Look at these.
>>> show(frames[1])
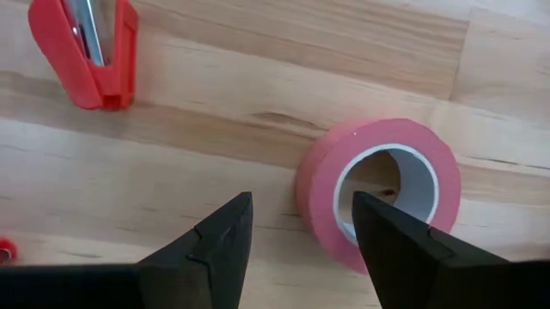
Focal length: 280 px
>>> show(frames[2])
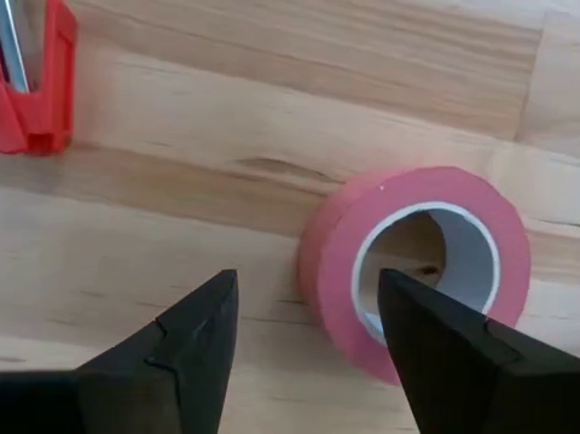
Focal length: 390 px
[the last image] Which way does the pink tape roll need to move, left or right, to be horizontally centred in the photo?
left
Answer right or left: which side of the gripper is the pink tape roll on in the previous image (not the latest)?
right
